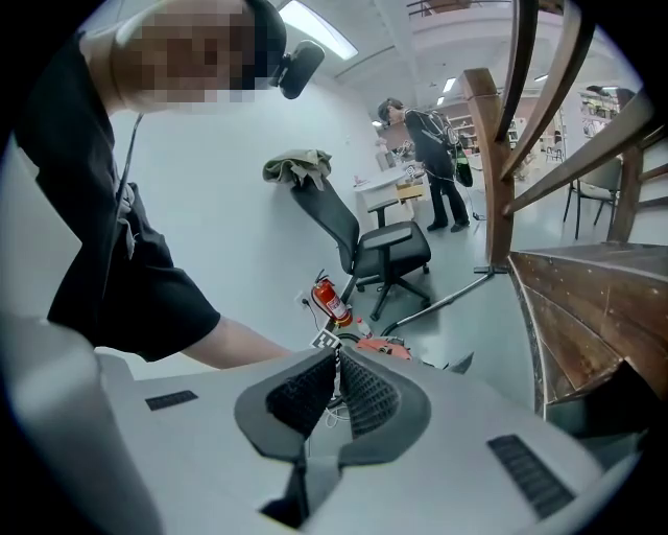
* **the surface at (316, 321) distance from lens:** 113 cm.
* **the surface at (472, 227) distance from lens:** 145 cm.
* **the surface at (341, 211) distance from lens:** 107 cm.
* **the surface at (390, 227) distance from lens:** 121 cm.
* **the surface at (300, 180) distance from lens:** 80 cm.
